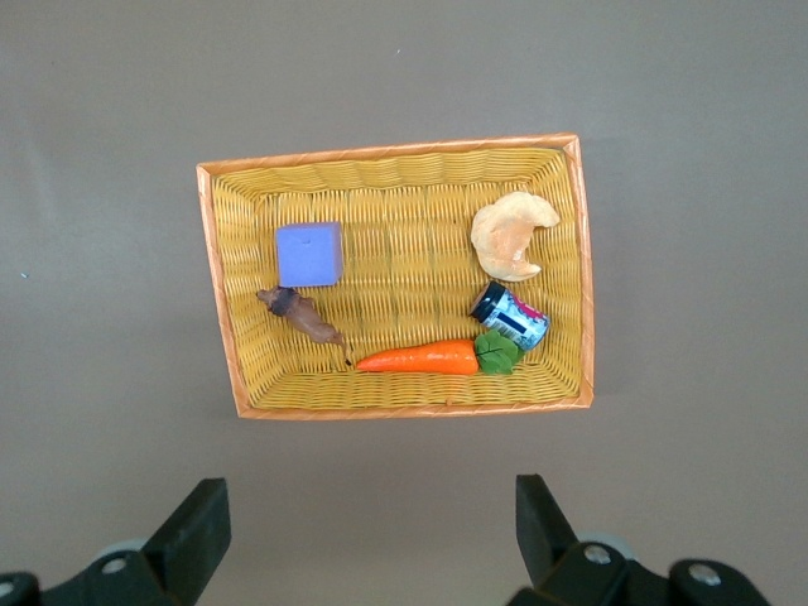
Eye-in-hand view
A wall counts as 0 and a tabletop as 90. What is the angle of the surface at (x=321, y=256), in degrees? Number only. 87
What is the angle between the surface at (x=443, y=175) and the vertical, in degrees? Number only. 26
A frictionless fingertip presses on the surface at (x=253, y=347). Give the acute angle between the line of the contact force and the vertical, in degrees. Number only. 68
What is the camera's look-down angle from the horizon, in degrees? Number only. 81
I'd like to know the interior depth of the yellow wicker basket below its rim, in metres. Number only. 0.065
